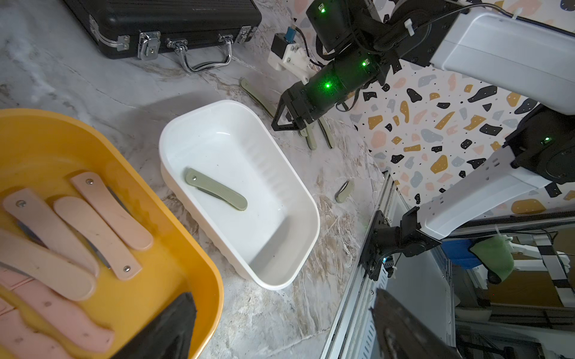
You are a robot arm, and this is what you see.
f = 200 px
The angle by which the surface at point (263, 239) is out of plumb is 88 degrees.
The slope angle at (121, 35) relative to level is 86 degrees.
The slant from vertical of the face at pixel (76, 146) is 9 degrees.
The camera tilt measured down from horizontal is 44 degrees.
